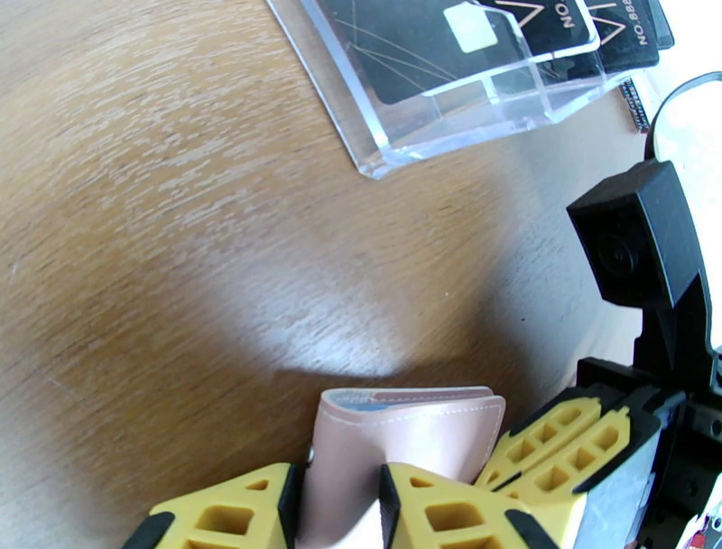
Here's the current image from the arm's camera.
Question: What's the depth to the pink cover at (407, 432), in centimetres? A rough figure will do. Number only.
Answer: 9

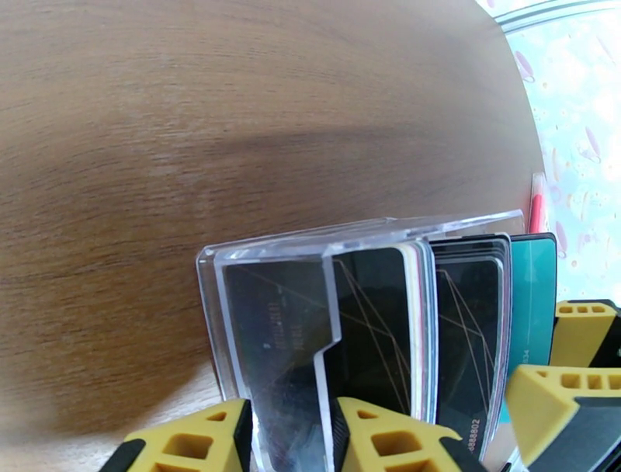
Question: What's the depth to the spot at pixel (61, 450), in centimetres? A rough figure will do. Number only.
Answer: 7

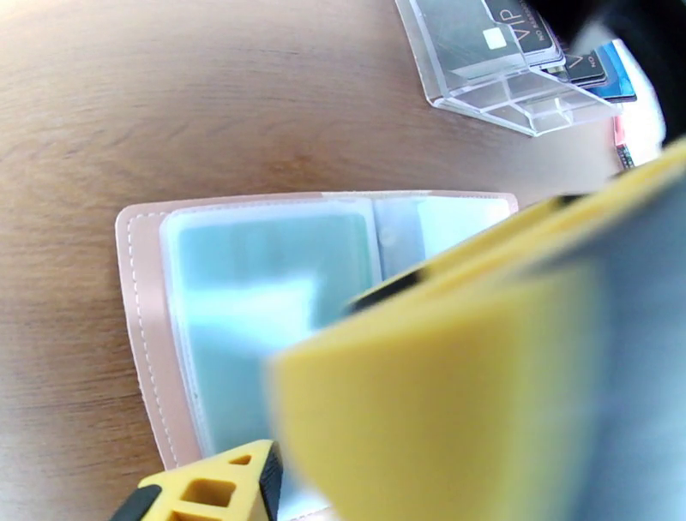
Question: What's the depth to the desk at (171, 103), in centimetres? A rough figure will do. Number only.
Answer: 9

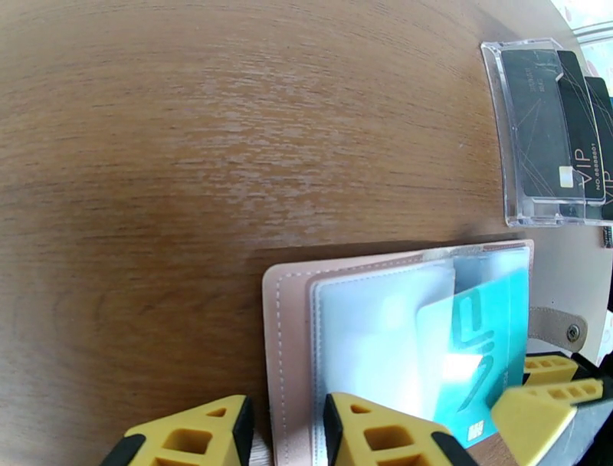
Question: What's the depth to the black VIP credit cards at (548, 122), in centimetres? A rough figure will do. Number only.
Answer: 11

